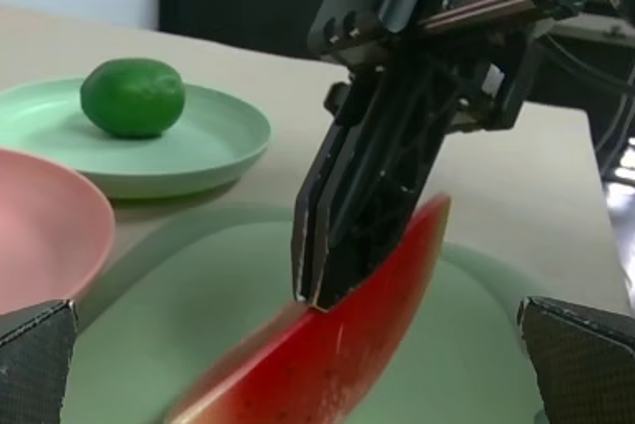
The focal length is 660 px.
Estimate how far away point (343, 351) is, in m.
0.205
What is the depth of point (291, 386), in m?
0.199
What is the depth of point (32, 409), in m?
0.083
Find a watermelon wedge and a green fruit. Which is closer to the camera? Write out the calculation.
Watermelon wedge: pixel (276, 394), depth ≈ 19.7 cm
Green fruit: pixel (132, 95), depth ≈ 43.5 cm
Comparison: 19.7 < 43.5
Answer: watermelon wedge
